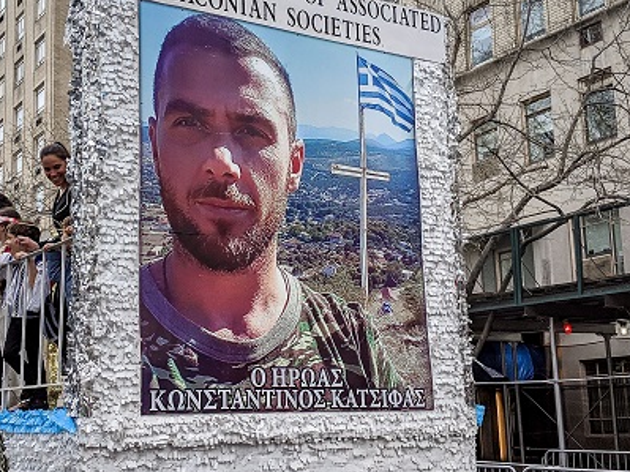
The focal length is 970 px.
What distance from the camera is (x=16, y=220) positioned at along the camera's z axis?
6735mm

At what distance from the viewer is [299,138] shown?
5.26 metres

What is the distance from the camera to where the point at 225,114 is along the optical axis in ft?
16.3

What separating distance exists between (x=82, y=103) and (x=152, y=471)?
1.76 meters

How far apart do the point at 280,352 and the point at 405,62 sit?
2.00 meters

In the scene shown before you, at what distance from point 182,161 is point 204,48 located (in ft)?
2.09

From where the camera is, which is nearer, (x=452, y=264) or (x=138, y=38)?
(x=138, y=38)

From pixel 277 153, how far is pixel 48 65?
41.3 m

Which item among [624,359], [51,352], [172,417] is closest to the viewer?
[172,417]

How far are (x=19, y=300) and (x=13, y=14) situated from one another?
47.2 metres

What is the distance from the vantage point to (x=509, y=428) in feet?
67.1

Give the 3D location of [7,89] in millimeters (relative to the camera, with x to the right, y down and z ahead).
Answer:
(-15812, -7542, 49143)

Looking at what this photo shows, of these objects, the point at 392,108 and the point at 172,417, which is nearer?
the point at 172,417

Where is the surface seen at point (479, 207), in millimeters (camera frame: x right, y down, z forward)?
(4067, -707, 24351)

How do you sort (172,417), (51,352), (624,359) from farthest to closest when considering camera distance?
(624,359), (51,352), (172,417)

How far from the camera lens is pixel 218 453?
4.69 metres

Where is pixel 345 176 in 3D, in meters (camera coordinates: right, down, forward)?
(0.17, -0.34, 5.44)

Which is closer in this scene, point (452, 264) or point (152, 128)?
point (152, 128)

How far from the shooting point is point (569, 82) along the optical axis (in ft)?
77.3

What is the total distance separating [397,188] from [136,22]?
1788 mm

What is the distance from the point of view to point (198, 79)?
4.94 metres

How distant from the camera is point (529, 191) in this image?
1842 centimetres

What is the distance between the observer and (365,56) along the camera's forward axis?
18.7 ft
